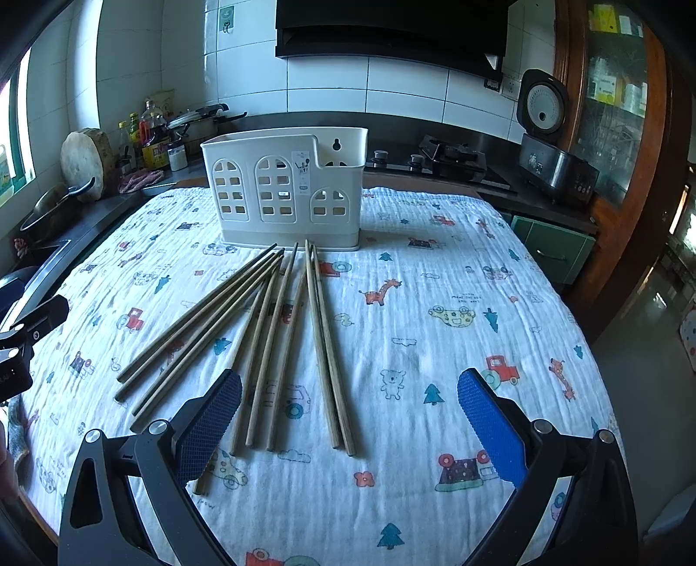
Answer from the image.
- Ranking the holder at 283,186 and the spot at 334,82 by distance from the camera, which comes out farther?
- the spot at 334,82
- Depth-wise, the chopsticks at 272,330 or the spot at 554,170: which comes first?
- the chopsticks at 272,330
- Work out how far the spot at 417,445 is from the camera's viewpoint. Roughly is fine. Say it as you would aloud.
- six inches
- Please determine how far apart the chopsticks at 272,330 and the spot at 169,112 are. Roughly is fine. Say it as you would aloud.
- fifty-two inches
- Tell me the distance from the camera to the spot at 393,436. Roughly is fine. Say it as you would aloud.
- seven inches
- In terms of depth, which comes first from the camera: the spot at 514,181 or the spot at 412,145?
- the spot at 514,181
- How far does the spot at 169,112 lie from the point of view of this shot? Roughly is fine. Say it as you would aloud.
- thirty-two inches
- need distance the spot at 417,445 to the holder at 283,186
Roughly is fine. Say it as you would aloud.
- eleven inches
